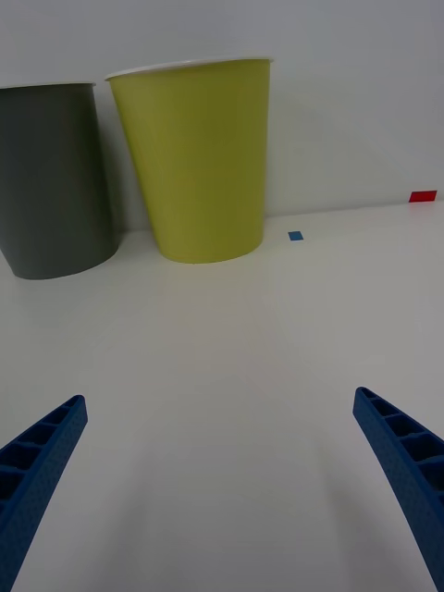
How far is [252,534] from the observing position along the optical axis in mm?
184

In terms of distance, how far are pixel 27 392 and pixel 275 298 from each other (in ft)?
0.82

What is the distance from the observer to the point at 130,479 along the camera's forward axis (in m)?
0.22

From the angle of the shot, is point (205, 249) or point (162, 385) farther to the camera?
point (205, 249)

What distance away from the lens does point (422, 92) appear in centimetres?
54.7

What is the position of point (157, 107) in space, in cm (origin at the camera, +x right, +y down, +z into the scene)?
(-6.9, -20.6, 39.3)

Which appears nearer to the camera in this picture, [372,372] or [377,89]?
[372,372]

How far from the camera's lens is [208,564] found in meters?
0.17

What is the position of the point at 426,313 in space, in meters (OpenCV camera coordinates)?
(0.194, 0.015, 0.338)

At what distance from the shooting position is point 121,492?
211 mm

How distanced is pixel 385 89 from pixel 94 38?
16.89 inches

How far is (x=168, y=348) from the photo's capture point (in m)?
0.33

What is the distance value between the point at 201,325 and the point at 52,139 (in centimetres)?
28.6

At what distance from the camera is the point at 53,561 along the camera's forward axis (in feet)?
0.60

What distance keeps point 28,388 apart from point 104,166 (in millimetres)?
340

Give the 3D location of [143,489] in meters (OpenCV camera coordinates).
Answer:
(-0.045, 0.113, 0.212)

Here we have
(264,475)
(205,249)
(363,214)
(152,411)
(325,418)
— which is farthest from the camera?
(363,214)

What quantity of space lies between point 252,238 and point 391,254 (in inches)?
7.17

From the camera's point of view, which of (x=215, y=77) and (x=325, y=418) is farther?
(x=215, y=77)

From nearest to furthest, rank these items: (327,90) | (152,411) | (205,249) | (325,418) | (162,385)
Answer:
1. (325,418)
2. (152,411)
3. (162,385)
4. (205,249)
5. (327,90)

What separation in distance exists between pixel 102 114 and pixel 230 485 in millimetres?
549

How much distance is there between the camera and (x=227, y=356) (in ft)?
1.03

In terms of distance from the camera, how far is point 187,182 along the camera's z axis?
436mm
